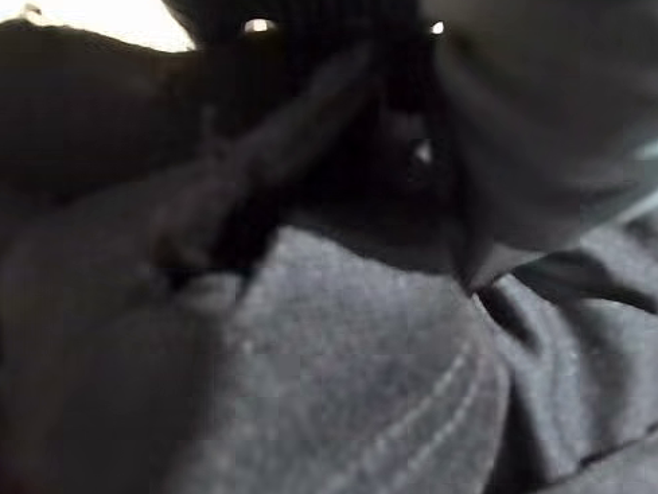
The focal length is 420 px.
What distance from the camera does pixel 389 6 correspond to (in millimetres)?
67

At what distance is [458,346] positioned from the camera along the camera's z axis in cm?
6.4

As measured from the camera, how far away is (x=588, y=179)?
2.42 inches

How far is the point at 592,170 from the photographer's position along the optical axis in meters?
0.060

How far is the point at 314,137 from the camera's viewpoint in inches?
3.01

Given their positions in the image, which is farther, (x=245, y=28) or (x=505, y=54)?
(x=245, y=28)

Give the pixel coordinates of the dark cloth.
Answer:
(335,381)

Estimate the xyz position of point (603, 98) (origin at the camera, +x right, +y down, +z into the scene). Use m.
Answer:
(0.032, -0.017, 0.050)

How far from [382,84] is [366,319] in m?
0.046

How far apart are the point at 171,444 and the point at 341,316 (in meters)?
0.028

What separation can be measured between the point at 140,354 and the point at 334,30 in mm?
65

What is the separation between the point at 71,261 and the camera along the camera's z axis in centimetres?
7.5

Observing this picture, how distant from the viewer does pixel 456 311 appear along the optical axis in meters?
0.067

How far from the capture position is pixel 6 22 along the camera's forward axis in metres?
0.108

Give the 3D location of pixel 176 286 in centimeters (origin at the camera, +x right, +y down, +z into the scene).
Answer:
(-2.3, 0.6, 6.4)

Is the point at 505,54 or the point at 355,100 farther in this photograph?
the point at 355,100
